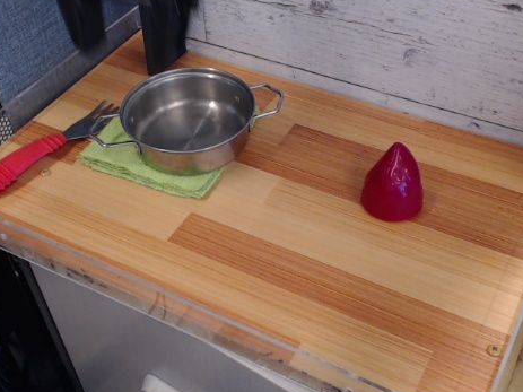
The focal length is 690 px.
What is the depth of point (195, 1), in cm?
40.1
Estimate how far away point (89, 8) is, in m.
0.434
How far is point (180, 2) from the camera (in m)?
0.405
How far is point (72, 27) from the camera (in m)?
0.430
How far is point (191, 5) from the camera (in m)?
0.403
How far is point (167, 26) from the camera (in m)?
0.406
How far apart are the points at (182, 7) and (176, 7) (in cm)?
0.5
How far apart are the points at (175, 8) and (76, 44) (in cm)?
7.9
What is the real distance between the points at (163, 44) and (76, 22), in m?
0.059
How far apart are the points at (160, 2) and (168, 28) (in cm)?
1.6
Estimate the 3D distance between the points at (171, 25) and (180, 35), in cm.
3.0
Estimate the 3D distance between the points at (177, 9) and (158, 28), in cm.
1.6
